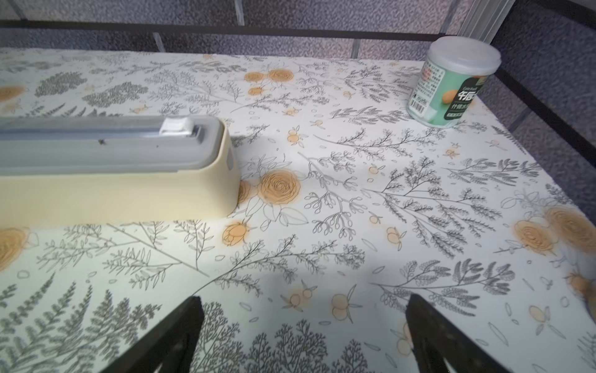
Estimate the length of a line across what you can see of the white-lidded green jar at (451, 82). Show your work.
Real span ≈ 6.4 cm
Opposite edges: (421, 70), (477, 92)
Span in the image = sqrt((477 - 421)^2 + (92 - 70)^2) = 60 px
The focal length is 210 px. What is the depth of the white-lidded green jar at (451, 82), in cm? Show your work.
Depth = focal length * real span / span in the image = 210 * 6.4 / 60 = 22.4 cm
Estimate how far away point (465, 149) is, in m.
0.241
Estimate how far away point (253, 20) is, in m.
0.367
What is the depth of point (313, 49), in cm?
40.1
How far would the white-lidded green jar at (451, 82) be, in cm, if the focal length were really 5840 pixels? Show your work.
Depth = focal length * real span / span in the image = 5840 * 6.4 / 60 = 622.9 cm
